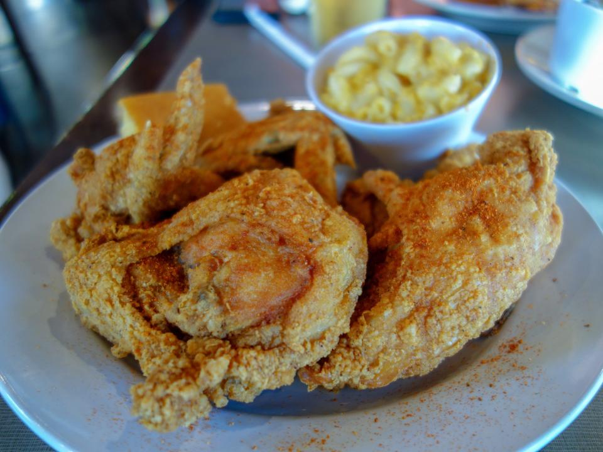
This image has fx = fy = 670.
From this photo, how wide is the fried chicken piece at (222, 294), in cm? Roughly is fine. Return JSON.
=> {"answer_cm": 11}
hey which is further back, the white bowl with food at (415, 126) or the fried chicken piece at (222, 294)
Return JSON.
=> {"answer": "white bowl with food"}
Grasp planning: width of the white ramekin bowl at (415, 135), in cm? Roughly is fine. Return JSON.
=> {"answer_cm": 10}
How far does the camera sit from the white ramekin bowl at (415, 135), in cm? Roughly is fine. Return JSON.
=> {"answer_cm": 35}
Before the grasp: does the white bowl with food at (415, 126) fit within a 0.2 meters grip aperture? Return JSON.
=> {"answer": true}
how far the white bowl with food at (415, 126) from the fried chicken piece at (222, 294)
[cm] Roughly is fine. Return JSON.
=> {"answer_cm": 15}
